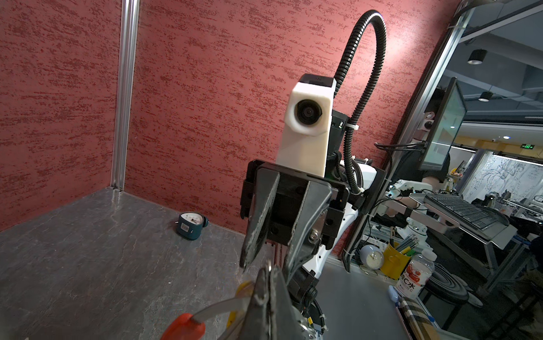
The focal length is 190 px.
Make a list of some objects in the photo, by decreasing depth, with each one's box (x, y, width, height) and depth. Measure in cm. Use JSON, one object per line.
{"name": "black stool", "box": [422, 264, 47, 66], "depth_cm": 117.7}
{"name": "yellow pen holder", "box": [380, 243, 31, 37], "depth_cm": 79.8}
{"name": "clear plastic bottle", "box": [396, 249, 41, 49], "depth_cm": 67.1}
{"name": "computer monitor", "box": [419, 78, 48, 92], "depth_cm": 55.1}
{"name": "black keyboard", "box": [425, 195, 73, 35], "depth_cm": 52.7}

